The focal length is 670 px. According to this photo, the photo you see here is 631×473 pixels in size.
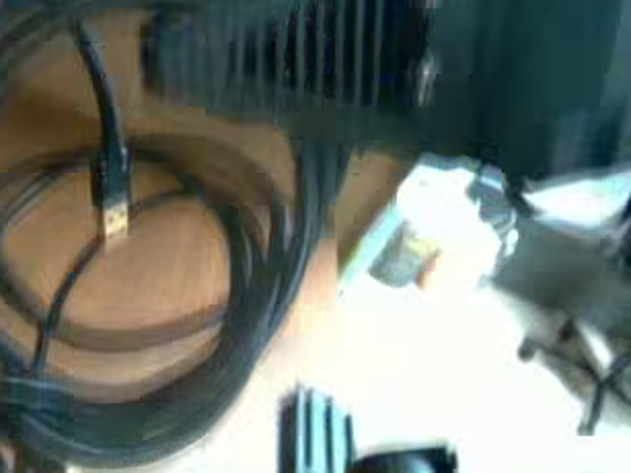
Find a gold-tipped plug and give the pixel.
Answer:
(107,219)

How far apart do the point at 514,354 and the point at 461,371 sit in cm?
37.9

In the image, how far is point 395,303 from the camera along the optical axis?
2658 mm

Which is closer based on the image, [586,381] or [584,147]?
[584,147]

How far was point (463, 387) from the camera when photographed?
2.44 m

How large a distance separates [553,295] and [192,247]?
8.698 ft

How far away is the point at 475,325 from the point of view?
111.19 inches

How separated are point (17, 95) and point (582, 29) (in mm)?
771

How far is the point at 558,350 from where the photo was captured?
2.97m

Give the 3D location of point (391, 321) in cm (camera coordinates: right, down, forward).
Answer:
(27.2, 32.0, 253.9)

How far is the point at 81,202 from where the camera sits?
0.69 m

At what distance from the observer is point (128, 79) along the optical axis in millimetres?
808

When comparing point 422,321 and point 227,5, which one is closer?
point 227,5

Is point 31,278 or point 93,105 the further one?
point 93,105

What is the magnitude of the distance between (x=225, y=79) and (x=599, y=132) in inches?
3.28

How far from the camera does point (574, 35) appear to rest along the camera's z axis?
0.513ft

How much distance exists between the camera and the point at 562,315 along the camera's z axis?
3168mm

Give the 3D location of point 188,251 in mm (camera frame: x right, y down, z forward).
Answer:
(-139, 17, 714)
